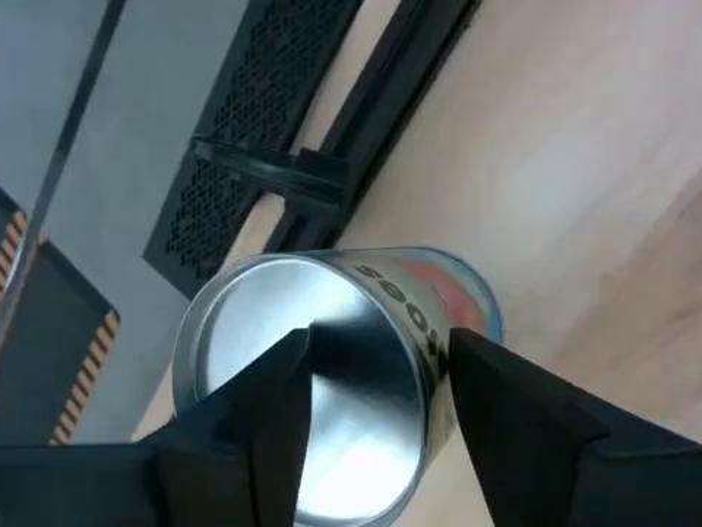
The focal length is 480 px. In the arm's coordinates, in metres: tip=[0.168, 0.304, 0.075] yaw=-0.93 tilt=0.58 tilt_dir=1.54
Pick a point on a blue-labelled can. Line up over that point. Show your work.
Blue-labelled can: pixel (253, 316)
Going straight down, the gripper lands at: (380, 350)
Offset right in the image ≈ -0.025 m
Offset up in the image ≈ 0.007 m
Image right, in the arm's axes = (cos(yaw), sin(yaw)) = (cos(-0.93), sin(-0.93)) = (0.598, -0.802)
Image up, in the arm's axes = (-sin(yaw), cos(yaw)) = (0.802, 0.598)
Move = offset right × image right + offset up × image up = -0.025 × (0.598, -0.802) + 0.007 × (0.802, 0.598) = (-0.009, 0.024) m
New position = tip + move = (0.168, 0.304) + (-0.009, 0.024) = (0.159, 0.328) m
Length of the move = √((-0.009)² + 0.024²) = 0.026 m
Lined up before the move (within 0.02 m)? 0.026 ≥ 0.02, so no
